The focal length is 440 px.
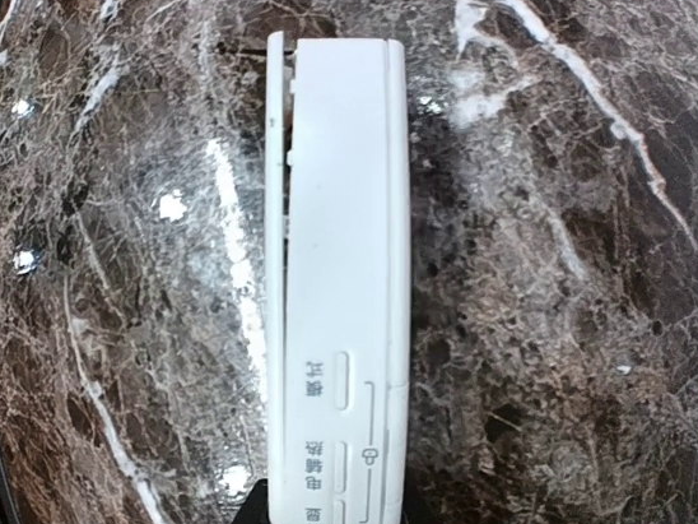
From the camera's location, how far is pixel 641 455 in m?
0.09

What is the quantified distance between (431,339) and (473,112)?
0.06 meters

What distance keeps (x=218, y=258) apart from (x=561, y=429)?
0.10 metres

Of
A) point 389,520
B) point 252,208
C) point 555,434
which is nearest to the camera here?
point 389,520

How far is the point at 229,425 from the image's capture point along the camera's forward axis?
0.11 m

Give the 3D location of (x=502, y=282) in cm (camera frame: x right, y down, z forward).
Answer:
(3.6, 0.5, 9.8)

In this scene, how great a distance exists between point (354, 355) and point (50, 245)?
4.66 inches

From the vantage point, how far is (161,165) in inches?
4.71

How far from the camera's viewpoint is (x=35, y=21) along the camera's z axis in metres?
0.15

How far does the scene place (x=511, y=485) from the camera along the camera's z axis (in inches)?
3.58

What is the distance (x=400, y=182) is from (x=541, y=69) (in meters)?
0.06

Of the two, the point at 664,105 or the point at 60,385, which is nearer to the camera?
the point at 664,105

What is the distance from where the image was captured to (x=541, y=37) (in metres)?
0.10

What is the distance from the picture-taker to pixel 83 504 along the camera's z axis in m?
0.11

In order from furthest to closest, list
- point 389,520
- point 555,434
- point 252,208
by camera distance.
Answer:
point 252,208, point 555,434, point 389,520

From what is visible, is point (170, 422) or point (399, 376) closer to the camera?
point (399, 376)

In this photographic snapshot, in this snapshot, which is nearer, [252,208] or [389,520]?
[389,520]

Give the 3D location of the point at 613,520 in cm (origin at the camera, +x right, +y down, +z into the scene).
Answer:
(6.8, 6.5, 8.4)

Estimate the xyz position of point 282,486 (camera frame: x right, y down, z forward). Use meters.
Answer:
(-0.012, 0.040, 0.070)

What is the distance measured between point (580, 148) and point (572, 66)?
0.080 feet

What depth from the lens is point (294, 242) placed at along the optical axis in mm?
74

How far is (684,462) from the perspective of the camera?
0.269 ft
